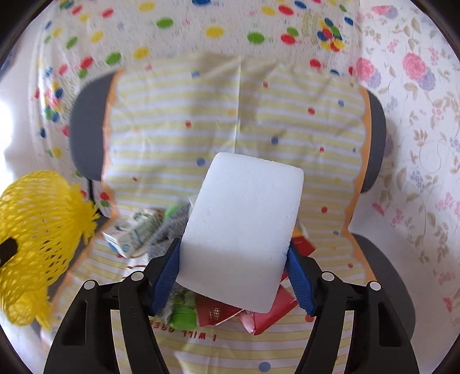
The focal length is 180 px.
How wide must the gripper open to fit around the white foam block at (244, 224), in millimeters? I'd put it at 66 mm.
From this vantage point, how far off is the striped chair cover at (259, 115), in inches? Maybe 11.3 in.
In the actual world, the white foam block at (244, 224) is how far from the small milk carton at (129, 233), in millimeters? I'd say 252 mm.
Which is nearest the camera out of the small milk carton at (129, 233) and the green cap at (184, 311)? The green cap is closer.
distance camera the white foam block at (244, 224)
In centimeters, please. 10.7 cm from the camera.
